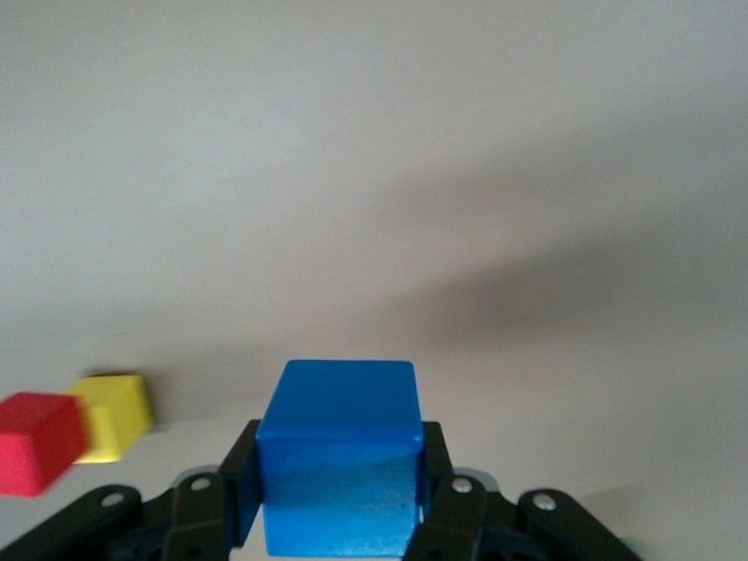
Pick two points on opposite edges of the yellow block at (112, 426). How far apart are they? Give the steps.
True size ≈ 7.0 cm
Edge pixels: (104, 375), (118, 459)
Size in the image = sqrt((118 - 104)^2 + (459 - 375)^2) = 85 px
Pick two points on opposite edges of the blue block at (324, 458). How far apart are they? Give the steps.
True size ≈ 4.8 cm
Edge pixels: (260, 458), (418, 458)
Size in the image = 418 - 260 = 158 px
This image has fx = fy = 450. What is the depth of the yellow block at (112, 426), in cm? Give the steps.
Depth = focal length * true size / size in the image = 450 * 7.0 / 85 = 37.1 cm
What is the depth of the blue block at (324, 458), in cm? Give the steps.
Depth = focal length * true size / size in the image = 450 * 4.8 / 158 = 13.7 cm
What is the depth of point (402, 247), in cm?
32.9
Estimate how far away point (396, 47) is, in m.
0.291
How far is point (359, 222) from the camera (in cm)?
32.6
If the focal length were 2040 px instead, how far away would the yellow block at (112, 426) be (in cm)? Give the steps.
Depth = focal length * true size / size in the image = 2040 * 7.0 / 85 = 168.0 cm
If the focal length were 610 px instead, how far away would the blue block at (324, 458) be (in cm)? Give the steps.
Depth = focal length * true size / size in the image = 610 * 4.8 / 158 = 18.5 cm
